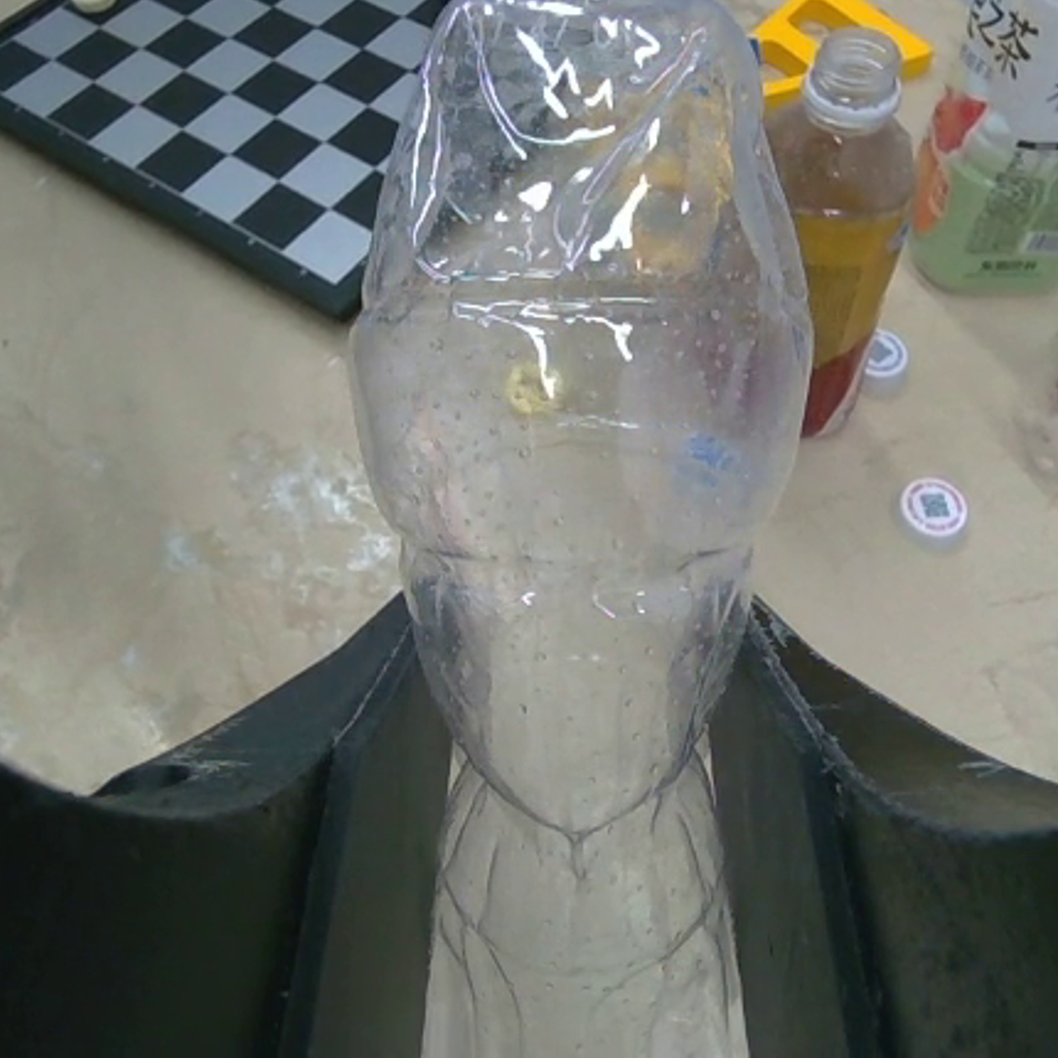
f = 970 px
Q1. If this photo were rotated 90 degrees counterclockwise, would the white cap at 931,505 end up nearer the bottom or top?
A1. Top

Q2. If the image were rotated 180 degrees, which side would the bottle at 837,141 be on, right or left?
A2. Left

